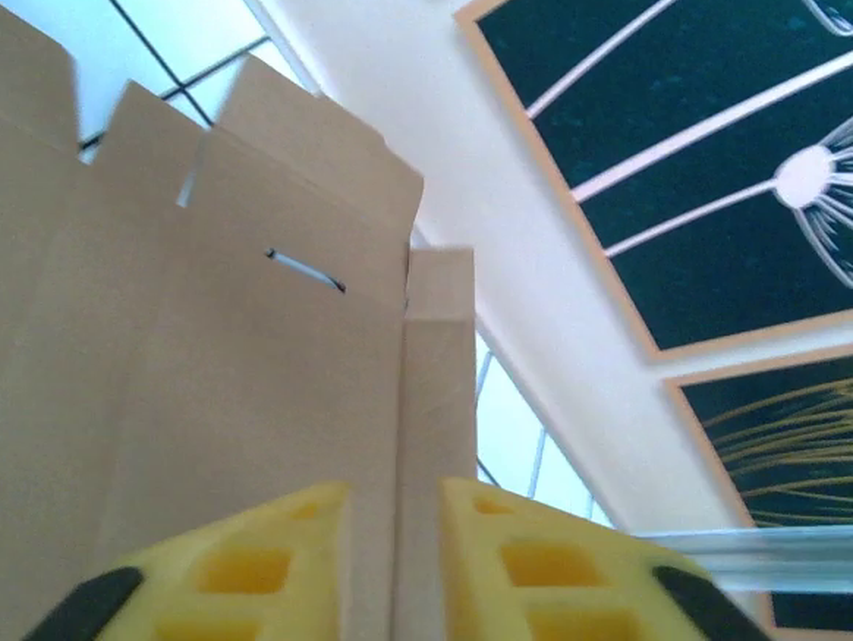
[request] Along the approach direction, how far is the creased cardboard strip at (436,376) past the fingertips?
A: 0.094 m
B: 0.237 m
C: 0.149 m
D: 0.059 m
[reply] B
[request] By how much, and which way, is the creased cardboard strip at (436,376) off to the side of the gripper?
A: right by 0.030 m
B: left by 0.030 m
[reply] A
